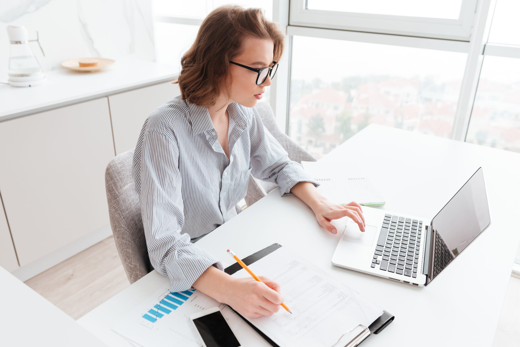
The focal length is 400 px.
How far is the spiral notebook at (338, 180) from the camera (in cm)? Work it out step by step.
Edges: (301, 161), (384, 204)
Real span ~ 33.5 cm
Span in pixels = sqrt((384 - 301)**2 + (204 - 161)**2) = 93 px
Depth = focal length * real span / span in pixels = 400 * 33.5 / 93 = 144.1 cm
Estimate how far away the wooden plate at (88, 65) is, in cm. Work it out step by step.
Edges: (62, 62), (114, 62)
Real span ~ 31.1 cm
Span in pixels = 114 - 62 = 52 px
Depth = focal length * real span / span in pixels = 400 * 31.1 / 52 = 239.2 cm
